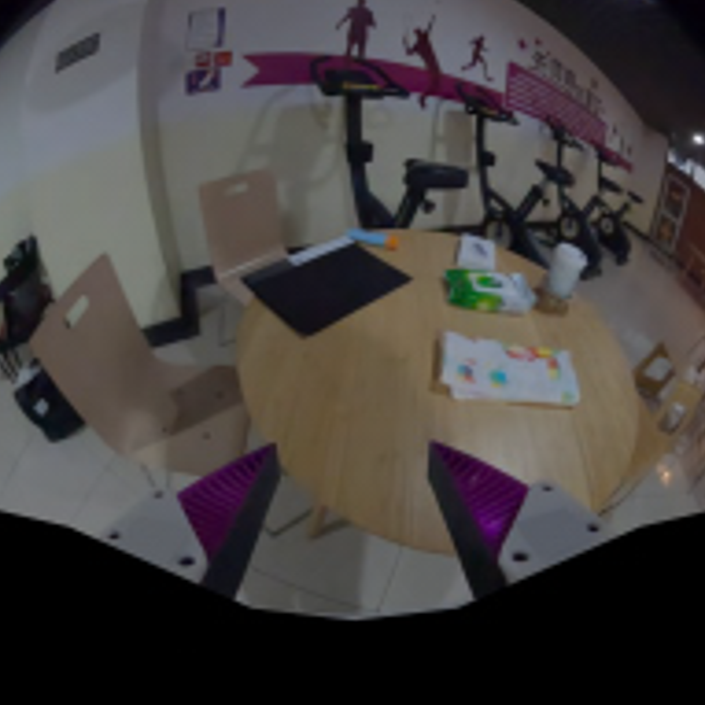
**What's the distance from my viewpoint to the point at (x=588, y=260)?
(1) 58.8 in
(2) 101.0 in
(3) 34.2 in**
(2) 101.0 in

**How much is the distance from the round wooden table @ (x=367, y=396) to the point at (x=588, y=260)?
(1) 72.9 in
(2) 130.9 in**
(2) 130.9 in

**Give me the depth of the point at (x=466, y=230).
(1) 63.1 in
(2) 112.1 in**
(2) 112.1 in

